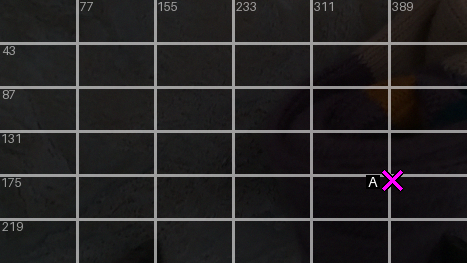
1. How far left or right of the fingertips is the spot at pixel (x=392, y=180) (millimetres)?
Close to 16 millimeters to the right.
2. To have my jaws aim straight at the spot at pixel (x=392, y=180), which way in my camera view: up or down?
Up in the wrist-cam view.
